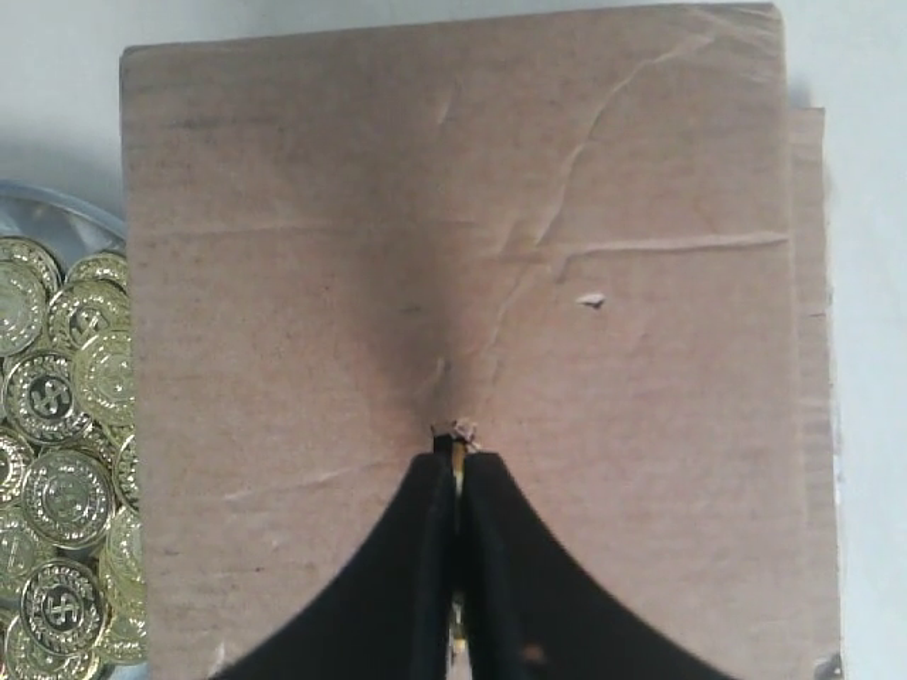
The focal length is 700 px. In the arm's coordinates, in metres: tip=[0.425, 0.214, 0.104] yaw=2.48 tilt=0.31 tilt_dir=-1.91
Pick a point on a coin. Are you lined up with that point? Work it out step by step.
Coin: pixel (67, 495)
Spot straight below the gripper: (466, 479)
Offset right in the picture ≈ -0.142 m
Offset up in the picture ≈ -0.040 m
Picture right, in the arm's axes = (cos(yaw), sin(yaw)) = (cos(2.48), sin(2.48)) = (-0.789, 0.614)
Picture up, in the arm's axes = (-sin(yaw), cos(yaw)) = (-0.614, -0.789)
Move = offset right · picture right + offset up · picture up = -0.142 · (-0.789, 0.614) + (-0.040) · (-0.614, -0.789) = (0.137, -0.056) m
New position = tip + move = (0.425, 0.214) + (0.137, -0.056) = (0.562, 0.158) m
Length of the move = √(0.137² + (-0.056)²) = 0.148 m
Lined up (within 0.02 m)? 0.148 ≥ 0.02, so no
